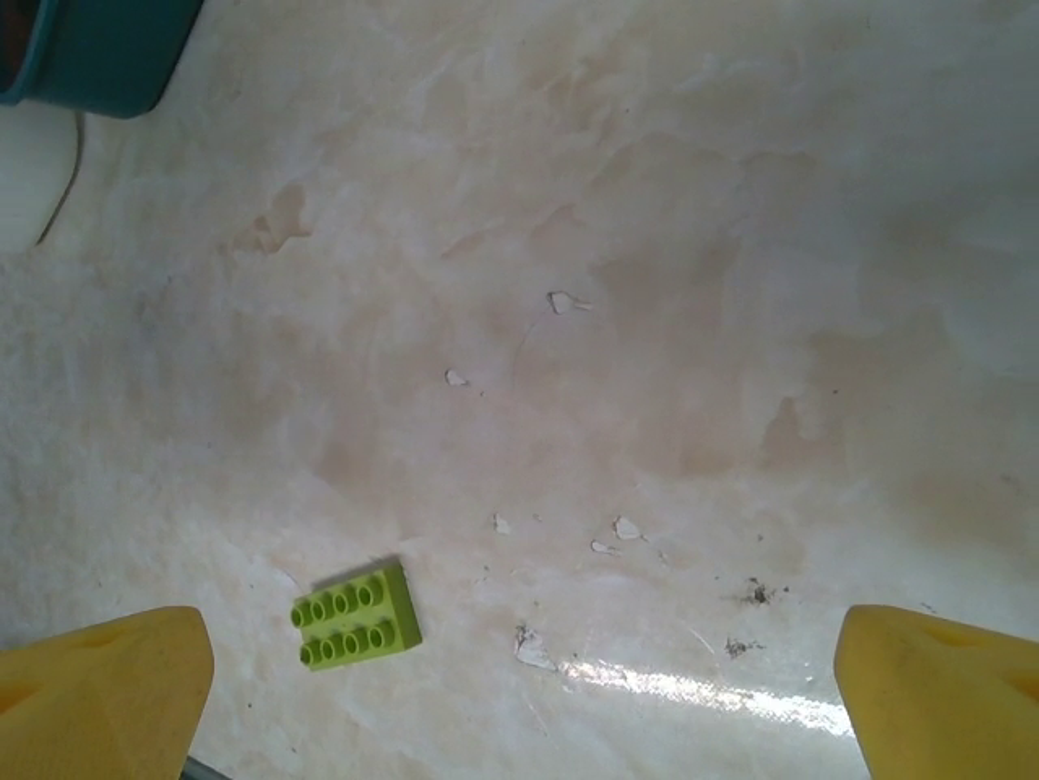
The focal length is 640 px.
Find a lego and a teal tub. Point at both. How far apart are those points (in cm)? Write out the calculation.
Lego: pixel (354, 615), depth ~ 25.3 cm
Teal tub: pixel (98, 56), depth ~ 32.0 cm
Difference across the image ~ 29.8 cm
Depth difference = 32.0 - 25.3 = 6.7 cm
Straight-line distance = sqrt(difference across the image**2 + depth difference**2) = sqrt(29.8**2 + 6.7**2) = 30.5 cm
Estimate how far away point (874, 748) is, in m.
0.085
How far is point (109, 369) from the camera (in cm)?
40.9
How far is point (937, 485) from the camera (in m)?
0.144
